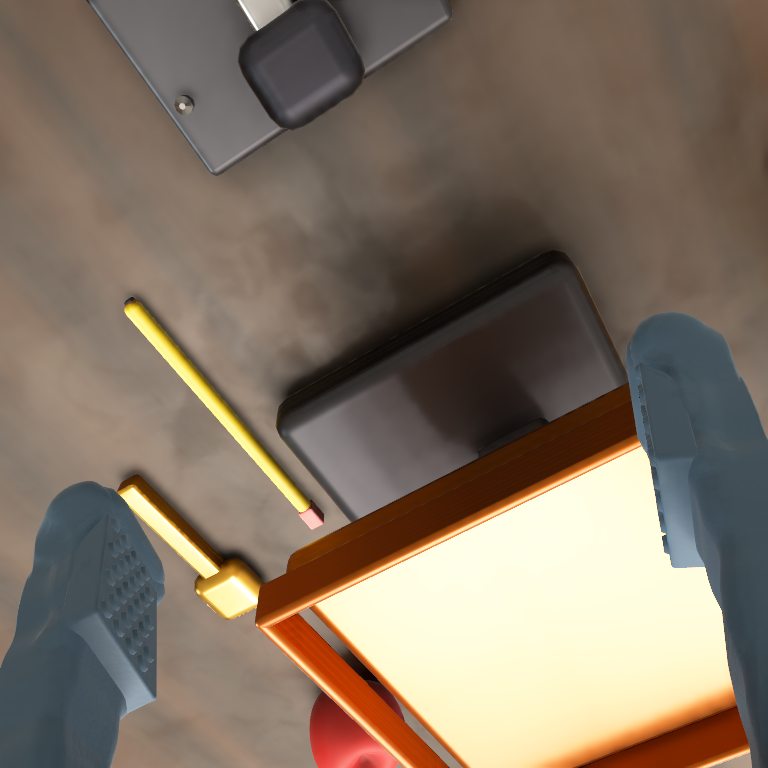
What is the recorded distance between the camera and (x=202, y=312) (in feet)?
0.895

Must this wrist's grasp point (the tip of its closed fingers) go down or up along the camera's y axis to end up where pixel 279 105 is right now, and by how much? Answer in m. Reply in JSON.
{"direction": "up", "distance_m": 0.099}

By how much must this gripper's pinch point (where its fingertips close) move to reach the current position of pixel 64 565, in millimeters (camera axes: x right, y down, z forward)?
(-54, 16, -21)

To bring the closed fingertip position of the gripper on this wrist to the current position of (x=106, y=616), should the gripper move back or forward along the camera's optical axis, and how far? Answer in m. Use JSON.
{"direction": "back", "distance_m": 0.032}

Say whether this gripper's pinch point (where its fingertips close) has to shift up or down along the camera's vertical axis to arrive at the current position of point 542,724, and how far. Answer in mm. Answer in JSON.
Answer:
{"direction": "down", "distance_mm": 102}

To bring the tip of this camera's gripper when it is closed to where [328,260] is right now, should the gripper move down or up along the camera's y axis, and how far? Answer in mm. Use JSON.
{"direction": "up", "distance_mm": 65}

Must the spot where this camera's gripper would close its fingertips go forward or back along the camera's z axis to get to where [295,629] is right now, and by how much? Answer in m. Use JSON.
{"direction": "forward", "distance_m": 0.055}

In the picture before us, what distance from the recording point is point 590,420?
0.553ft

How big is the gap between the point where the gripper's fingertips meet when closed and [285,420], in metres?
0.146

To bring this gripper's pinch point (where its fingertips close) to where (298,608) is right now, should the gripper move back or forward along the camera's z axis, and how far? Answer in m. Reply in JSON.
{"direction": "forward", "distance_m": 0.041}

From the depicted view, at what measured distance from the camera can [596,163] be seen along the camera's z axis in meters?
0.253

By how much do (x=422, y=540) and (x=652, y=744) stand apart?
14.1 cm

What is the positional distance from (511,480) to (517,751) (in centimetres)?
12.7

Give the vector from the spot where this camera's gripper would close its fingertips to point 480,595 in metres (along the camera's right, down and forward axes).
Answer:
(0.030, 0.048, 0.061)

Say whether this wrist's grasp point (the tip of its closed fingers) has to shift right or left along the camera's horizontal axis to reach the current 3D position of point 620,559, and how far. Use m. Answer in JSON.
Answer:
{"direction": "right", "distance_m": 0.070}

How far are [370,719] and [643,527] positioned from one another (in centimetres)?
10.1

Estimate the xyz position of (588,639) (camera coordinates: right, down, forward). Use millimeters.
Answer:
(64, 80, 208)

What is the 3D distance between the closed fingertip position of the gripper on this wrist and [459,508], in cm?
4.3

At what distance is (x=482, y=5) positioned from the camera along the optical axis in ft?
0.738

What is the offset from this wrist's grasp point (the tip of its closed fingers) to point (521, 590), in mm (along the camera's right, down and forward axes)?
(42, 46, 61)
